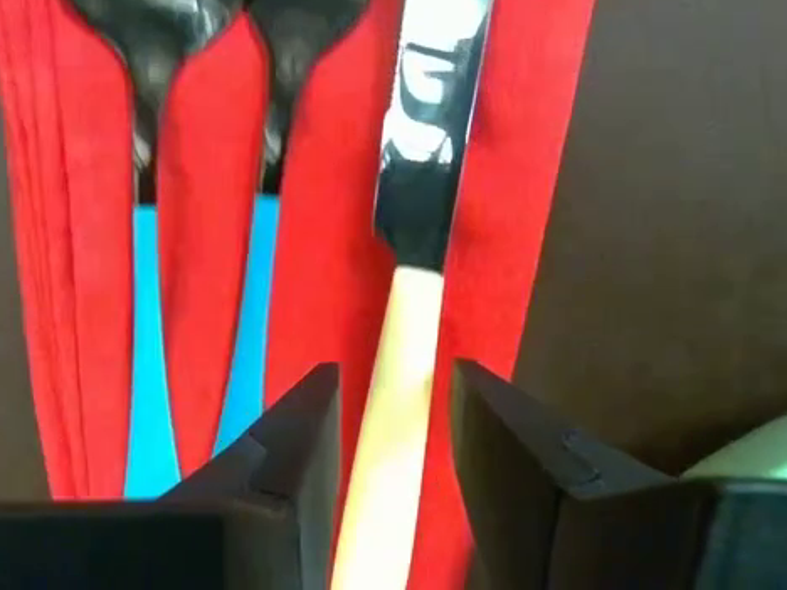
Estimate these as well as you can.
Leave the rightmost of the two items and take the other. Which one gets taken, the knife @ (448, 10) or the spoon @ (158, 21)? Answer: The spoon.
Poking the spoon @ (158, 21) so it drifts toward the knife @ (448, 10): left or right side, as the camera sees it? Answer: Left.
